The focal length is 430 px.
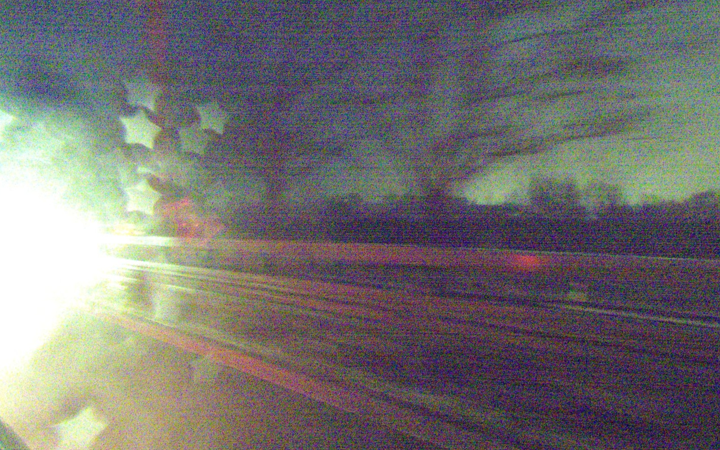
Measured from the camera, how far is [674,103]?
7.50 meters

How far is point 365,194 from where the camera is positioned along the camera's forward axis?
13.6 meters

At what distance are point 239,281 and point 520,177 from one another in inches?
696

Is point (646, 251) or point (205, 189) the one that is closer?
point (646, 251)

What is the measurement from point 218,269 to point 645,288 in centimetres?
2578

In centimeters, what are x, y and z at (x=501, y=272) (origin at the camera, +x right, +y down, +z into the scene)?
(119, 39, 374)

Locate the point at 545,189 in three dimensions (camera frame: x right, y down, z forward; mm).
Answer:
(5599, -1056, 13355)

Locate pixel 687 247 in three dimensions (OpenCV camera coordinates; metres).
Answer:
(2.22, 0.15, 3.06)

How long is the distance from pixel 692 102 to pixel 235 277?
24697 mm

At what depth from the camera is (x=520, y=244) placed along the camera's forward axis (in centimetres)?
364

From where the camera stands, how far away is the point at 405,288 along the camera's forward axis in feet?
86.5

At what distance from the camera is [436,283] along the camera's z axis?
10.1 m

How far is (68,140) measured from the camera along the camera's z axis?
772 inches

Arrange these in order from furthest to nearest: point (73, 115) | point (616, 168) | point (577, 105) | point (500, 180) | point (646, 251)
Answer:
point (73, 115)
point (616, 168)
point (500, 180)
point (577, 105)
point (646, 251)

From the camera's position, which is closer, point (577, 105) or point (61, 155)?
point (577, 105)

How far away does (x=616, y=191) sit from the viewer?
1239cm

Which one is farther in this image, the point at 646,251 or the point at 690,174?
the point at 690,174

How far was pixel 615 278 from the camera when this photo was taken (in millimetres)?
3218

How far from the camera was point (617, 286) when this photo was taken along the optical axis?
3.23 metres

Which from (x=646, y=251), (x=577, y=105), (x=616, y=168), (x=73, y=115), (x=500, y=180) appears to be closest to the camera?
(x=646, y=251)

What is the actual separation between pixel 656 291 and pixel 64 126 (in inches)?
923

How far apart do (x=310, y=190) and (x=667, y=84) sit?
7.07 m

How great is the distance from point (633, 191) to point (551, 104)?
674cm
